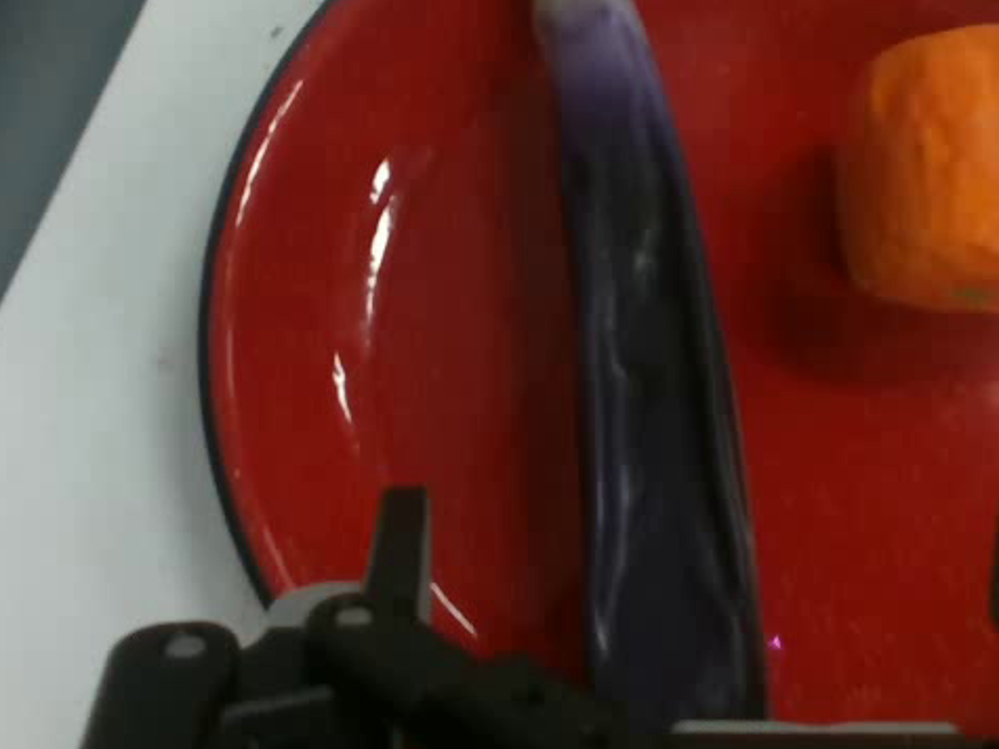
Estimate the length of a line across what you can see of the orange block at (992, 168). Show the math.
Real size ~ 5.7 cm
Edge pixels: (992, 24), (992, 314)
Apparent size = 314 - 24 = 290 px
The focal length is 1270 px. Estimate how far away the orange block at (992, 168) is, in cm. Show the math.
Distance from the camera = focal length * real size / apparent size = 1270 * 5.7 / 290 = 25.0 cm
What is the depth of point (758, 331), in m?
0.29
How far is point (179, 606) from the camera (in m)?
0.30
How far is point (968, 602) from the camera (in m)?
0.27
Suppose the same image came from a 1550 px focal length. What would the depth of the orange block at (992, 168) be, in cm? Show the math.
Distance from the camera = focal length * real size / apparent size = 1550 * 5.7 / 290 = 30.5 cm
